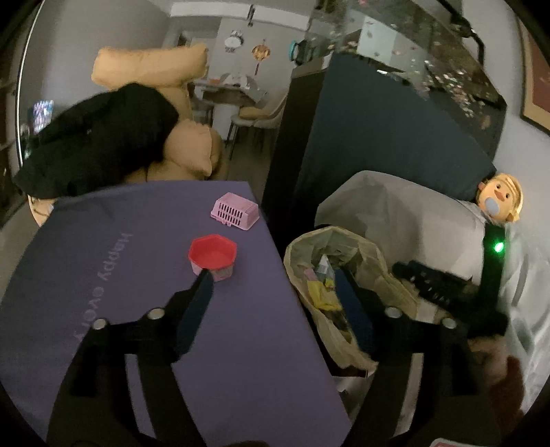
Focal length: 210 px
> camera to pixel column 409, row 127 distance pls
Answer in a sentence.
Measured from the camera, pixel column 409, row 127 is 46.5 cm away.
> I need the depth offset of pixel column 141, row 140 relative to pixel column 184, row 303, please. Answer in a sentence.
With pixel column 184, row 303 set to zero depth, pixel column 141, row 140 sits at 46.5 cm.
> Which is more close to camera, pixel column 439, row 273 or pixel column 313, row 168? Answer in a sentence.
In the comparison between pixel column 439, row 273 and pixel column 313, row 168, the closer to the camera is pixel column 439, row 273.
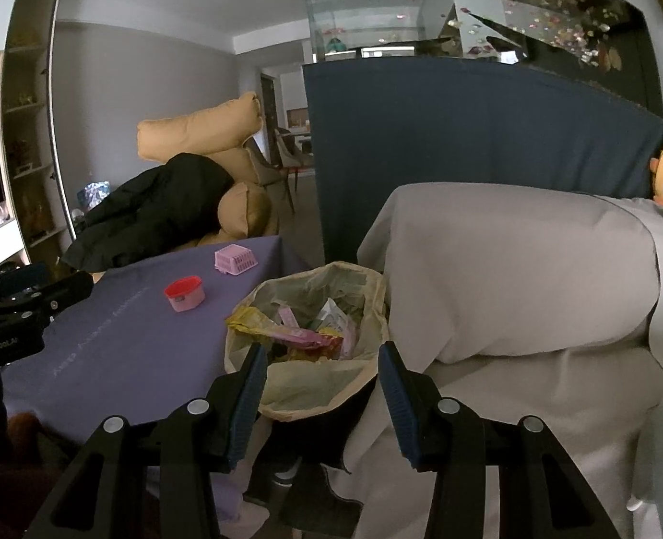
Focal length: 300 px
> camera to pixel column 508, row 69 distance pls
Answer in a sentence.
Measured from the camera, pixel column 508, row 69 is 41.3 cm away.
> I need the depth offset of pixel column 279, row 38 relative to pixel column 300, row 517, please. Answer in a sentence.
With pixel column 300, row 517 set to zero depth, pixel column 279, row 38 sits at 315.7 cm.
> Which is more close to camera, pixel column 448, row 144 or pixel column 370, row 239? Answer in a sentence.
In the comparison between pixel column 448, row 144 and pixel column 370, row 239, the closer to the camera is pixel column 448, row 144.
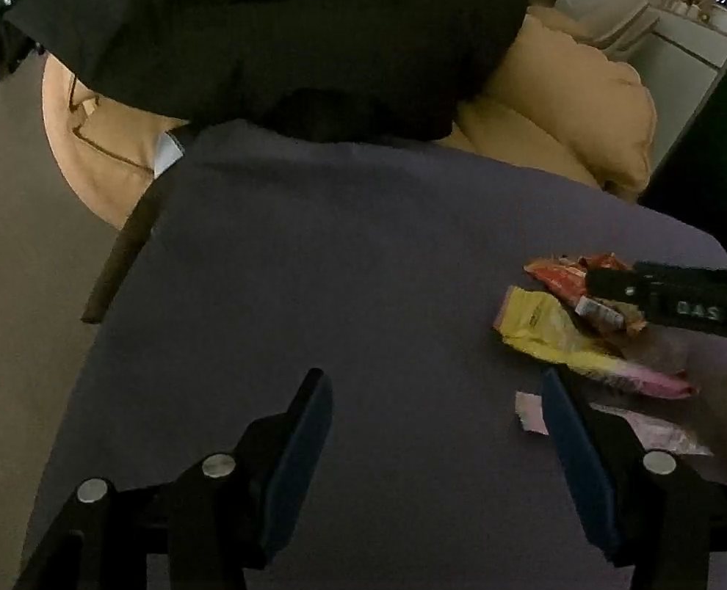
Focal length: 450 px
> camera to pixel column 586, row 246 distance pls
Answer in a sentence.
Measured from the camera, pixel column 586, row 246 is 32.1 cm away.
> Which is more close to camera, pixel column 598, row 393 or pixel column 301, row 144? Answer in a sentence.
In the comparison between pixel column 598, row 393 and pixel column 301, row 144, the closer to the camera is pixel column 598, row 393.
